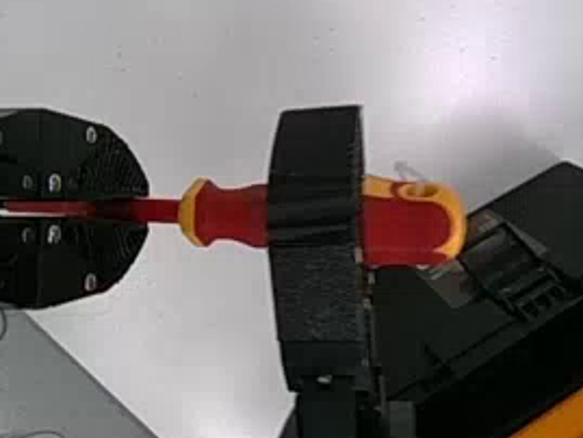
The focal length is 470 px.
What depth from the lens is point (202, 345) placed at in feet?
1.461

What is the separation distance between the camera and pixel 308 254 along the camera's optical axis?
0.116m

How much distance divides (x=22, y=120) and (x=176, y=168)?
0.698 feet

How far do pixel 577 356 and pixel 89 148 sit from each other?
1.847 feet

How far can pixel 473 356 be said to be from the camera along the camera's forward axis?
372mm

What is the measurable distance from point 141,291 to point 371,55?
0.855ft

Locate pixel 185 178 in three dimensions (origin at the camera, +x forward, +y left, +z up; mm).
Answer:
(347, 78, 30)

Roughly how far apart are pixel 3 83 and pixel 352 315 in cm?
25.6

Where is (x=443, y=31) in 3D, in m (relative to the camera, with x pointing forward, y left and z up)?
(0.368, -0.120, 0.149)

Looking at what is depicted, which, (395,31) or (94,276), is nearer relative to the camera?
(94,276)

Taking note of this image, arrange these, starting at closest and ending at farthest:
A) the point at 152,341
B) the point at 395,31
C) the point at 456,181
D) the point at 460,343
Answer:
the point at 395,31, the point at 460,343, the point at 152,341, the point at 456,181

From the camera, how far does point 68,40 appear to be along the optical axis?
0.269 meters

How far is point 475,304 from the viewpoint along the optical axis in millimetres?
410

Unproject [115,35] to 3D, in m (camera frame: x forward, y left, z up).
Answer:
(0.278, 0.105, 0.110)

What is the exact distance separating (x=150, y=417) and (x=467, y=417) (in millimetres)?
337

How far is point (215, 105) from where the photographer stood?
0.326 metres

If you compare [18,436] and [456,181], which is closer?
[456,181]

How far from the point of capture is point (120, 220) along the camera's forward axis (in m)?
0.169

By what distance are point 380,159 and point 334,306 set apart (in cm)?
30.9

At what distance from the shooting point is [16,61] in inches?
10.41

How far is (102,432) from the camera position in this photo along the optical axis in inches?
61.77

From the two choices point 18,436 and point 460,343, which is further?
point 18,436

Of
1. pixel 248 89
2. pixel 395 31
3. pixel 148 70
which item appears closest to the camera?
pixel 148 70
